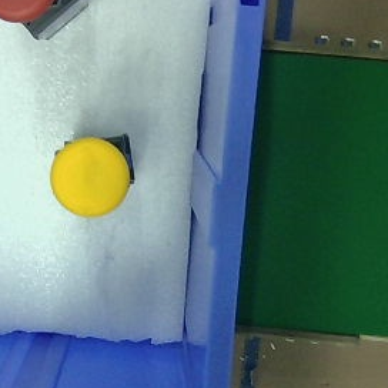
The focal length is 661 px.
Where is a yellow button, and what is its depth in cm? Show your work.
Position in the image: (93, 179)
Edge pixels: (50, 177), (131, 177)
Apparent size = 131 - 50 = 81 px
Physical size: about 3.9 cm
Distance = focal length * physical size / apparent size = 661 * 3.9 / 81 = 31.8 cm
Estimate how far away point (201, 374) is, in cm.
30.8
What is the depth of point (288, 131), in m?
0.353
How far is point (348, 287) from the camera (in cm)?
36.1
